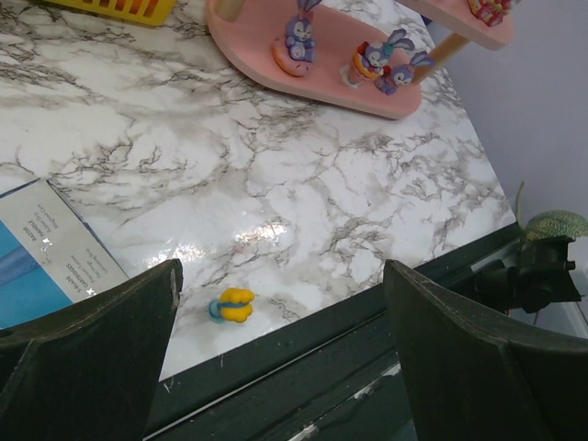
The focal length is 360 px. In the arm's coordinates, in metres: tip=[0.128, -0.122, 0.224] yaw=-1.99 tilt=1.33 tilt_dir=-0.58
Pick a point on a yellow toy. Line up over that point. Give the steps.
Yellow toy: pixel (233, 307)
Where the gripper would land: (160, 329)
Gap right in the picture ≈ 0.050 m
Gap up in the picture ≈ 0.017 m
Picture right, in the arm's axes = (cos(yaw), sin(yaw)) = (cos(-1.99), sin(-1.99)) = (-0.407, -0.913)
Picture up, in the arm's axes = (-sin(yaw), cos(yaw)) = (0.913, -0.407)
Move = gap right × picture right + gap up × picture up = 0.050 × (-0.407, -0.913) + 0.017 × (0.913, -0.407) = (-0.005, -0.053) m
New position = tip + move = (0.128, -0.122) + (-0.005, -0.053) = (0.123, -0.175) m
Distance to move = √((-0.005)² + (-0.053)²) = 0.053 m
Lined up already (within 0.02 m)? 0.053 ≥ 0.02, so no
